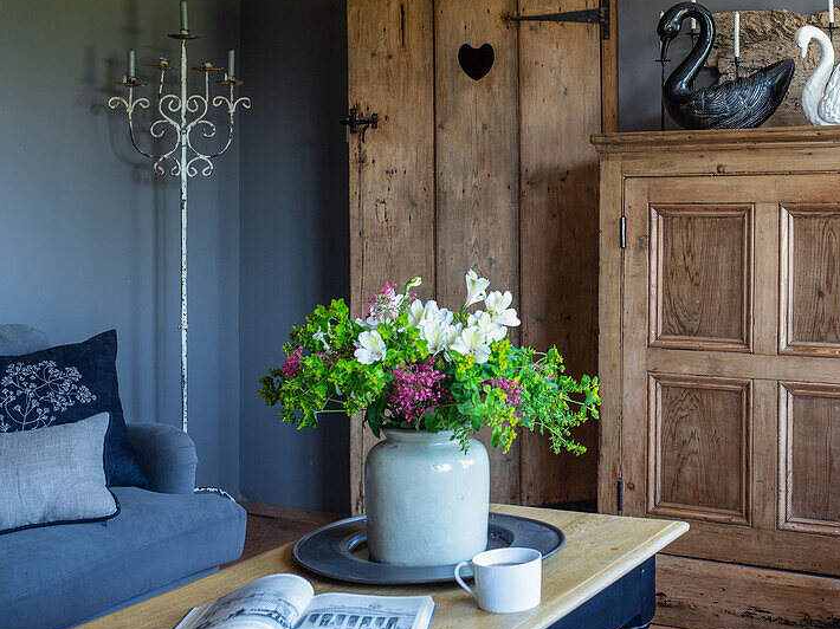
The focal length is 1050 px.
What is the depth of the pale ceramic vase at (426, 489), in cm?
173.1
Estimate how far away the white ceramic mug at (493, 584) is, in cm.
153.8
